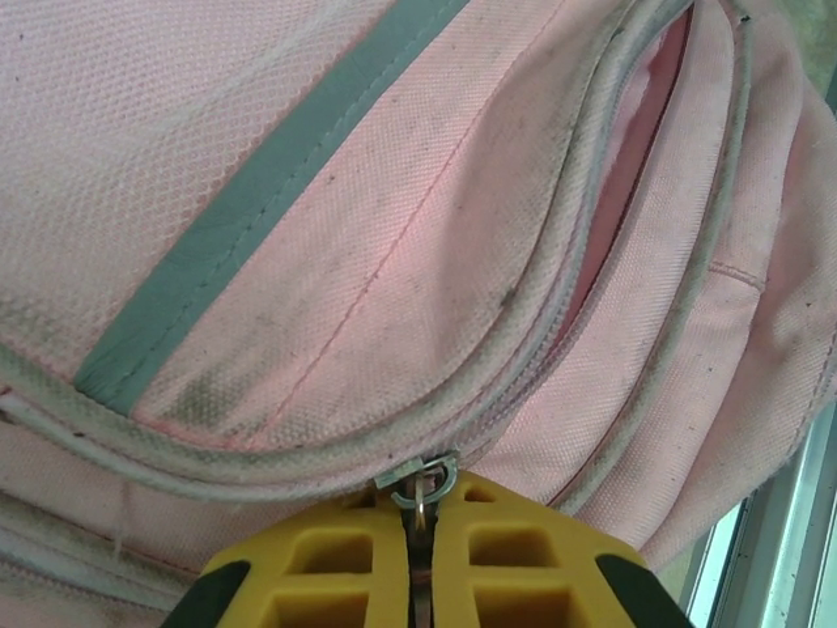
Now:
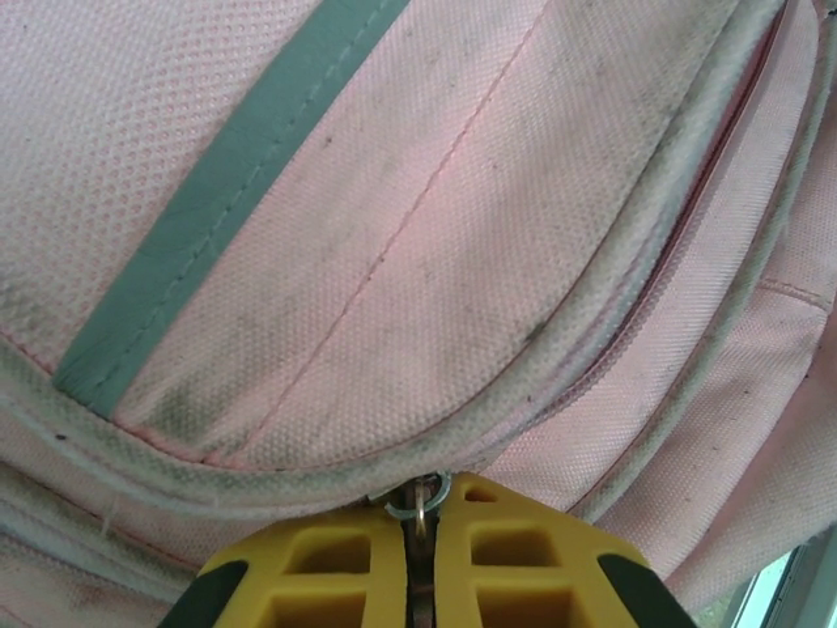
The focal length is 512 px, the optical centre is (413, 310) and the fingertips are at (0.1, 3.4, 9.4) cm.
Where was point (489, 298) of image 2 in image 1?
[467, 287]
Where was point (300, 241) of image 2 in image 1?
[310, 256]
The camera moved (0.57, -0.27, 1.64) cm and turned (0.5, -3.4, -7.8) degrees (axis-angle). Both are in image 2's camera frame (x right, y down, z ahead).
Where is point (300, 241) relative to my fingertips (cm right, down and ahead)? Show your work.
In image 1: (310, 256)
Lens distortion: small
Without the rotation = (310, 256) rotated by (-0.5, 3.4, 7.8) degrees = (349, 250)
Parallax in x = 349 - 300 = 49 px
Pixels from centre = 349 - 413 = -64 px
Depth = (focal length · move right - pixels from centre · move ahead) / parallax = (512 · 0.57 - (-64) · 1.64) / 49 = (291.84 - (-104.96)) / 49 = 396.8 / 49 = 8.1 cm
Right of the camera = (x - centre x) · depth / focal length = (300 - 413) · 8.1 / 512 = -1.8 cm
Down from the camera = (y - centre y) · depth / focal length = (241 - 310) · 8.1 / 512 = -1.1 cm
From the fingertips = (right, down, depth) - fingertips = (-1.8, -1.1, 8.1) - (0.1, 3.4, 9.4) = (-1.9, -4.5, -1.3) cm
Would the fingertips close on that exact spot? no
